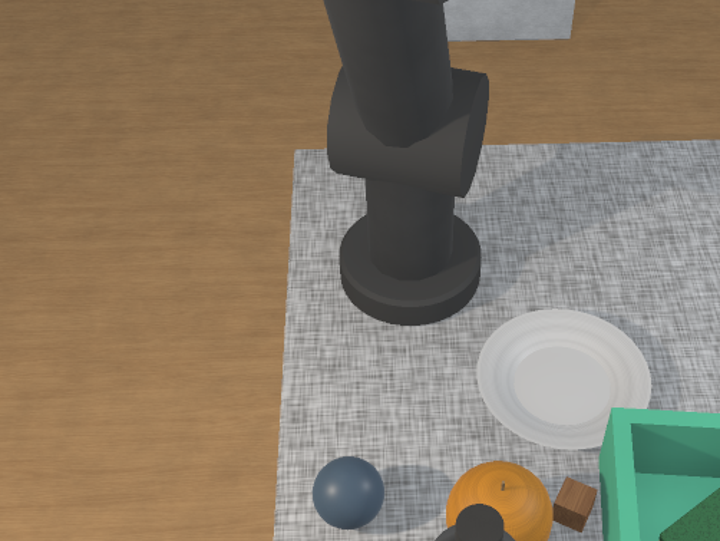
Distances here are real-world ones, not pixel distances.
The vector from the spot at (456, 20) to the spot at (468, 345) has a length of one hundred forty-eight centimetres.
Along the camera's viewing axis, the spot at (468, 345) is ninety-three centimetres out.
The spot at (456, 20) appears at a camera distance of two hundred twenty-seven centimetres.
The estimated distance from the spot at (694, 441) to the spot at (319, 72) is one hundred sixty-one centimetres.
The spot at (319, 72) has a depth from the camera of two hundred twenty-five centimetres.
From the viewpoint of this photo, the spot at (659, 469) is eighty-two centimetres away.
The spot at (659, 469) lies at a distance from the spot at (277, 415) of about ninety-one centimetres.
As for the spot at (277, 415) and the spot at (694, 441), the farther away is the spot at (277, 415).
